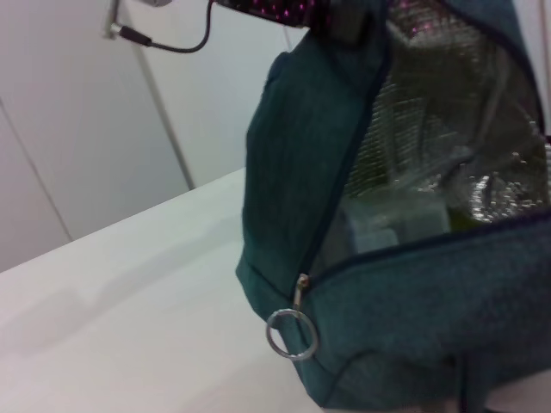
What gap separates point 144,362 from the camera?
1.581ft

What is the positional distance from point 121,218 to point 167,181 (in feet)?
0.598

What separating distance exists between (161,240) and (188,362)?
0.275m

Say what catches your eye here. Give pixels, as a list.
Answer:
- blue bag (293, 172)
- lunch box (378, 231)

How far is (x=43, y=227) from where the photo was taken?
1.541 m

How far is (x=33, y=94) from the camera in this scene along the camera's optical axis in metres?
1.432

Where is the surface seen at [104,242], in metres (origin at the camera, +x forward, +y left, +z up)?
(0.749, 0.253, -0.049)

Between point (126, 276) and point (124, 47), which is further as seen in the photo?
point (124, 47)

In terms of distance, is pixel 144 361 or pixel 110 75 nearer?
pixel 144 361

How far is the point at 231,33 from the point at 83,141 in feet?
2.712

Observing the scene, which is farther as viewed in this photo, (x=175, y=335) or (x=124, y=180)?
(x=124, y=180)

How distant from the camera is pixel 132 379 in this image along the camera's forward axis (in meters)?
0.466

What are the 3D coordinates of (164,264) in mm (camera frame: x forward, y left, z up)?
(645, 144, -70)

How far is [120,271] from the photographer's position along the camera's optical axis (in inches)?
25.80

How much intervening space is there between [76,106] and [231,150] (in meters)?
0.611

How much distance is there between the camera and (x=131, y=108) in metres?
1.542

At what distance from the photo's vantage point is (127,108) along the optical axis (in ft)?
5.050

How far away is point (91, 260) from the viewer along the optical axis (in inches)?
27.70
